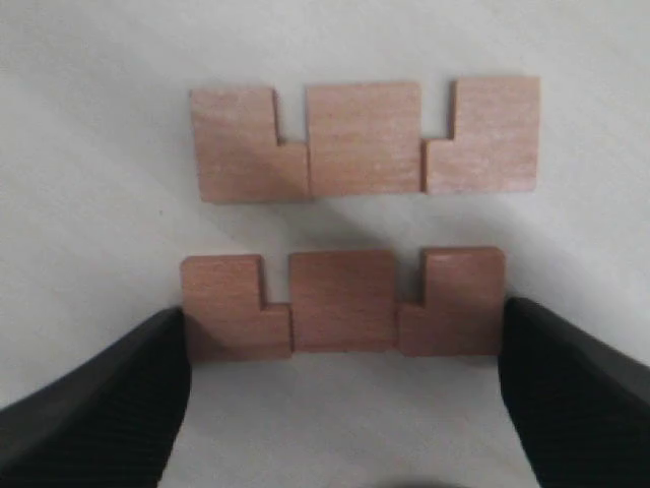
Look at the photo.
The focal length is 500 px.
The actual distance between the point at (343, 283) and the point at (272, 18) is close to 2.4 inches.
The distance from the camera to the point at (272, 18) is 4.3 inches.
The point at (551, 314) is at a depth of 4.2 inches.
